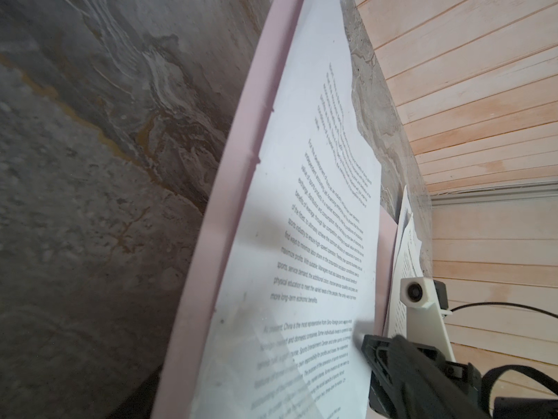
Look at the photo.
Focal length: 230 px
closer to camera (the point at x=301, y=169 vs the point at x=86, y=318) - the point at x=86, y=318
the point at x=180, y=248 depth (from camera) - 12.1 centimetres
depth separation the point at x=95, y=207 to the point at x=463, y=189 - 67.8 centimetres
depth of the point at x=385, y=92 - 42.0 centimetres
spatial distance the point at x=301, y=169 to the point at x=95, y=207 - 9.6 centimetres
